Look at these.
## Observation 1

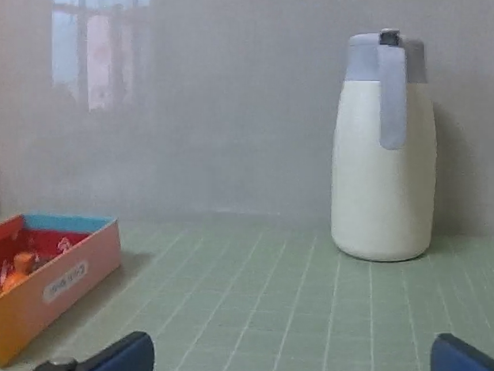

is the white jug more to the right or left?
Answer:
Right
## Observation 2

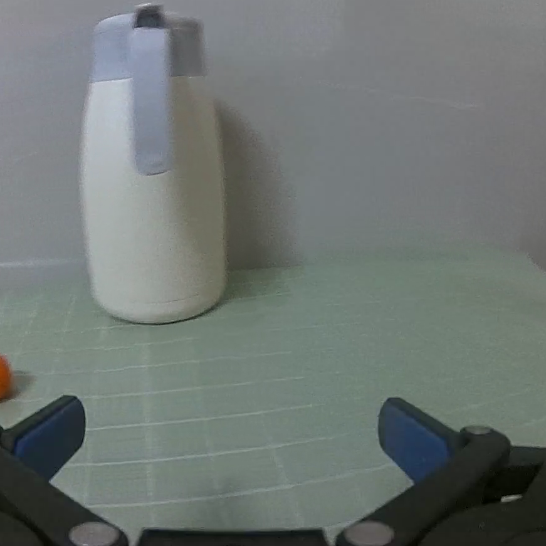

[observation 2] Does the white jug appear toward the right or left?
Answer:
Left
